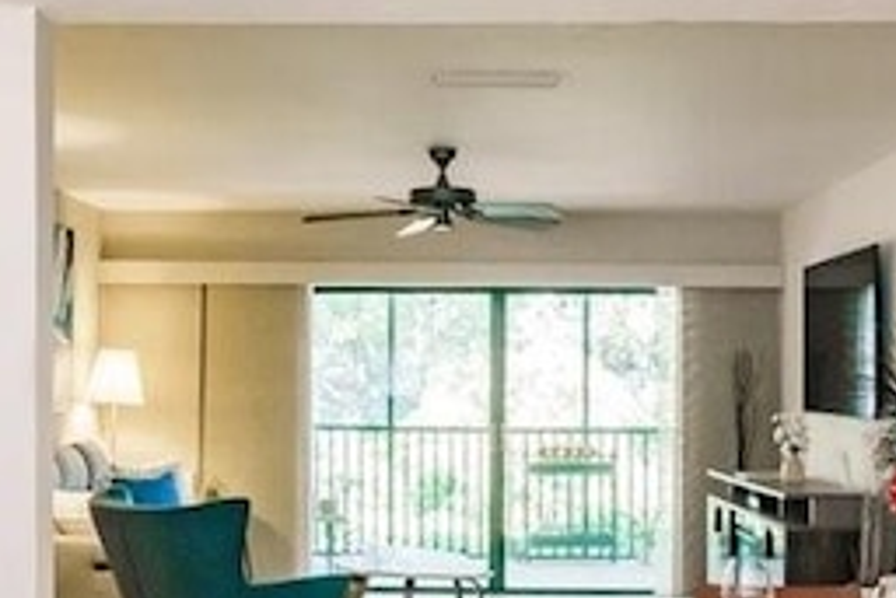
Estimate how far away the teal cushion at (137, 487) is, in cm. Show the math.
Edge pixels: (102, 495), (182, 488)
True size ≈ 39.6 cm
Size in the image = √((182 − 102)² + (495 − 488)²) = 80 px
Focal length ≈ 1390 px
Distance from the camera = focal length × true size / size in the image = 1390 × 39.6 / 80 = 688.0 cm
